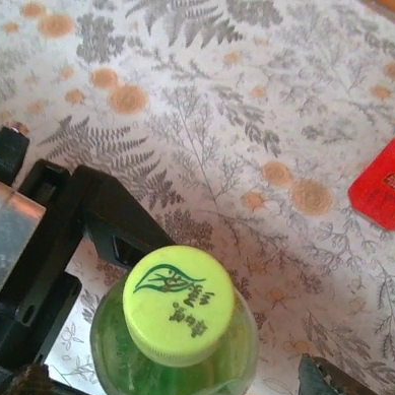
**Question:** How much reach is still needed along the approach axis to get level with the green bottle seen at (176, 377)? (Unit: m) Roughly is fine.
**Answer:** 0.02m forward.

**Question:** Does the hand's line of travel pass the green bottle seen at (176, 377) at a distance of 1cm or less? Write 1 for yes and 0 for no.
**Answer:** 0

